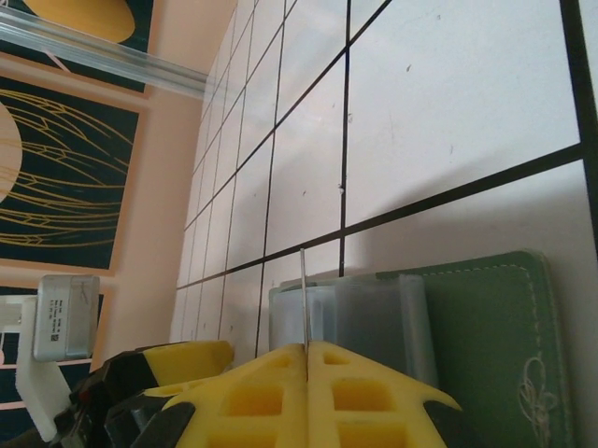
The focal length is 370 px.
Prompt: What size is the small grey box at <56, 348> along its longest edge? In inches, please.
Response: 1.6 in, roughly.

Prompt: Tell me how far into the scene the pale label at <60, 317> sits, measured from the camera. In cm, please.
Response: Looks like 17.8 cm.

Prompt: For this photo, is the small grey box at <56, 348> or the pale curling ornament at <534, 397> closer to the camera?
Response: The nearer one is the pale curling ornament.

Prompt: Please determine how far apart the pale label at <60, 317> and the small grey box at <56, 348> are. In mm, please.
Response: My estimate is 14 mm.

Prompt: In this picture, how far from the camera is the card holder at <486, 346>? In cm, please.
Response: I'd estimate 9.2 cm.

